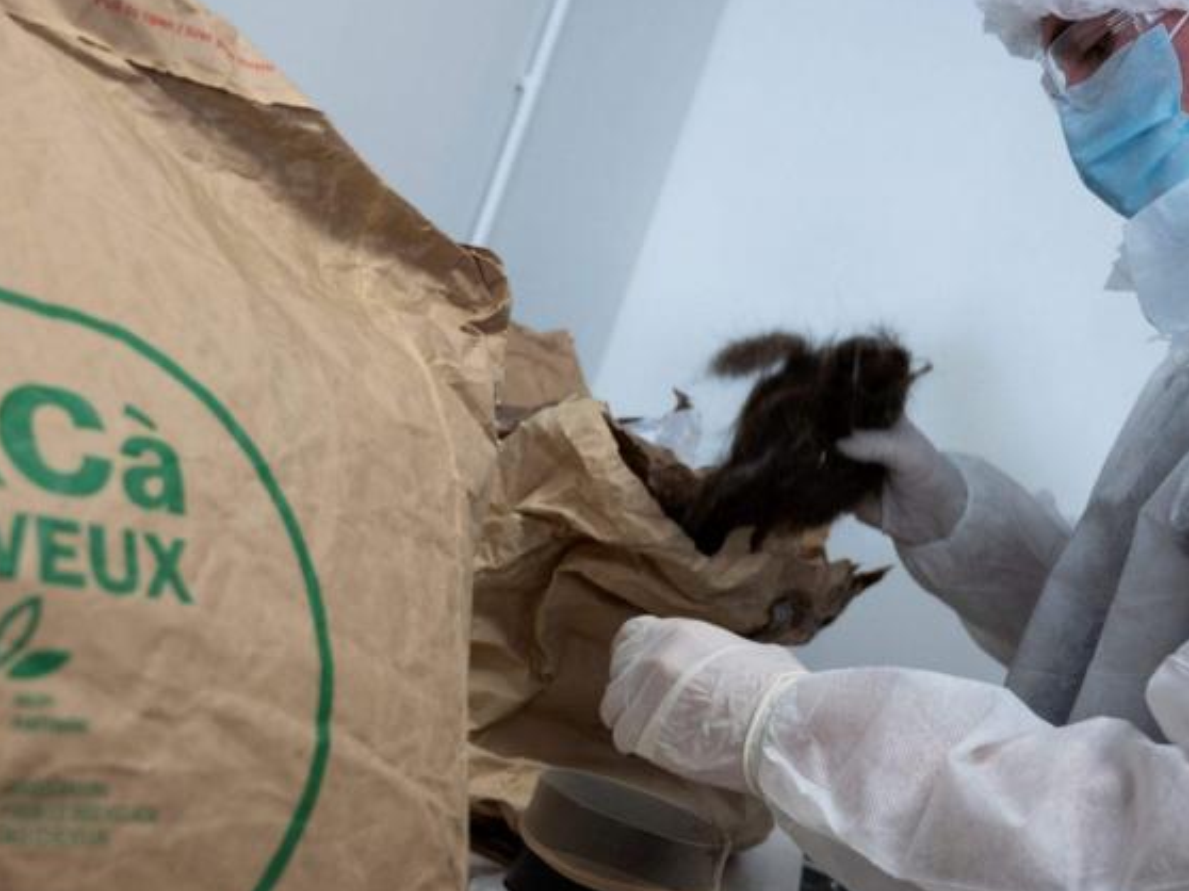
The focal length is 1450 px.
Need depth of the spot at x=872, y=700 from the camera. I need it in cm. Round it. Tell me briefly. The range from the camera to the spot at x=872, y=700 is 78 centimeters.
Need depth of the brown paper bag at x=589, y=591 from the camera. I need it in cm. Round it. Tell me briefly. The range from the camera to the brown paper bag at x=589, y=591 is 97 centimeters.
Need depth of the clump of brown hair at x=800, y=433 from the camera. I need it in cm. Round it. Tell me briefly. The range from the camera to the clump of brown hair at x=800, y=433 is 103 centimeters.
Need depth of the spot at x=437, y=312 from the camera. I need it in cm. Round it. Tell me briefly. The range from the camera to the spot at x=437, y=312 is 64 centimeters.
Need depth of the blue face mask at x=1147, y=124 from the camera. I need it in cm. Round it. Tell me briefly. The range from the camera to the blue face mask at x=1147, y=124 is 96 centimeters.
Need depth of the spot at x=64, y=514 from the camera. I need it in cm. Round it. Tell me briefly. The range from the camera to the spot at x=64, y=514 is 46 centimeters.
